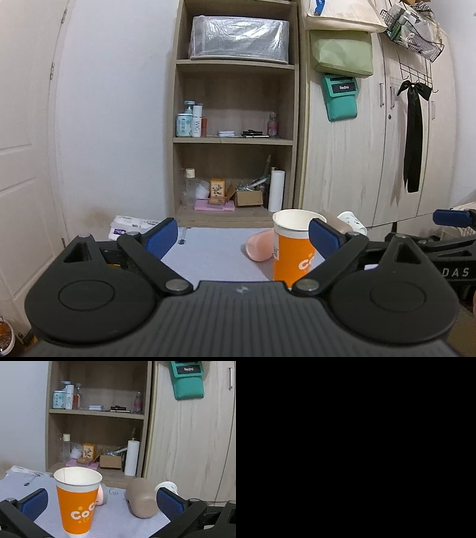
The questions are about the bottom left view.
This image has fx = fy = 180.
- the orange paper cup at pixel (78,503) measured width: 7.7 cm.
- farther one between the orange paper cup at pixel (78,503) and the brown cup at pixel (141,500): The brown cup.
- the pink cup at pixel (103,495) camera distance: 45.9 cm.
